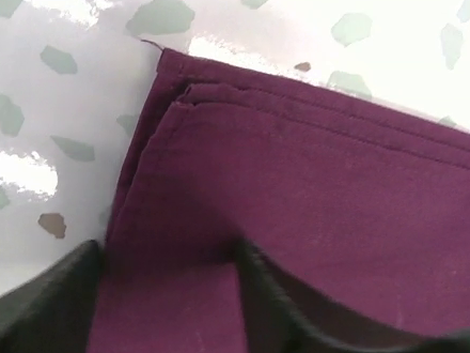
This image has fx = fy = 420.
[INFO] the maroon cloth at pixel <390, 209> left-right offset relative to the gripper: right: 84 mm
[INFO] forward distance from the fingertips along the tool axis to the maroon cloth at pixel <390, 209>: 15 mm
